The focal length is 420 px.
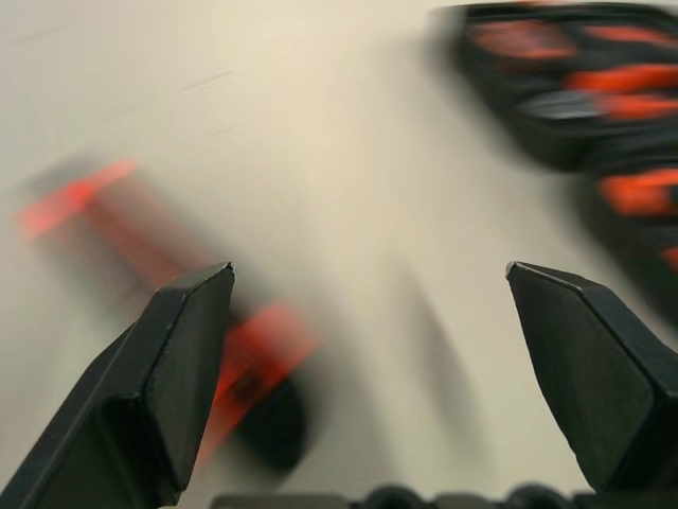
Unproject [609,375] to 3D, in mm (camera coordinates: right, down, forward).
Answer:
(43, 19, 66)

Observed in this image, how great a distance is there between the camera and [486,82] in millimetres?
248

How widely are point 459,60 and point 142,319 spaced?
0.267 metres

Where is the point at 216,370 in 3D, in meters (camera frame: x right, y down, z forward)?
(-0.026, 0.024, 0.088)

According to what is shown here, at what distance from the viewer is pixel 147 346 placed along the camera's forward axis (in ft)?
0.208

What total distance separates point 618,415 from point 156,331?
0.074 meters

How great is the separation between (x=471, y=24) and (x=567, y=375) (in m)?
0.255

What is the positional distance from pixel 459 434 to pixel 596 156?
0.525ft

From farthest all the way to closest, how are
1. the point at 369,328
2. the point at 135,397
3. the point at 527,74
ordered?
the point at 527,74 → the point at 369,328 → the point at 135,397

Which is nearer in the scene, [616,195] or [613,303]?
[613,303]

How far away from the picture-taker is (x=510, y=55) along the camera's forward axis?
0.804 feet

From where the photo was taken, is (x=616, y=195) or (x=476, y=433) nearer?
(x=476, y=433)

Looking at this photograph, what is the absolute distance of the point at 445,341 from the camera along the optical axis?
16.0cm

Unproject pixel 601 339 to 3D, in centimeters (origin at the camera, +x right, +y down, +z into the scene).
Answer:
(4.3, 1.4, 6.8)

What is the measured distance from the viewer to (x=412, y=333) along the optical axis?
162 mm

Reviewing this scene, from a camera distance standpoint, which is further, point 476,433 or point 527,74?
point 527,74

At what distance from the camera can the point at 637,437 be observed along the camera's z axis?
6.1 cm

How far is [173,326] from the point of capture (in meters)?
0.067

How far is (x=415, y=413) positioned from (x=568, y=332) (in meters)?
0.080

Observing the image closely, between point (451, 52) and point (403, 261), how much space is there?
173 millimetres

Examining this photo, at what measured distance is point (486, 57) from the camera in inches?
9.72

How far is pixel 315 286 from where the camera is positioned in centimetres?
17.1

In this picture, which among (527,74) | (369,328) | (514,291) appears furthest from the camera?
(527,74)
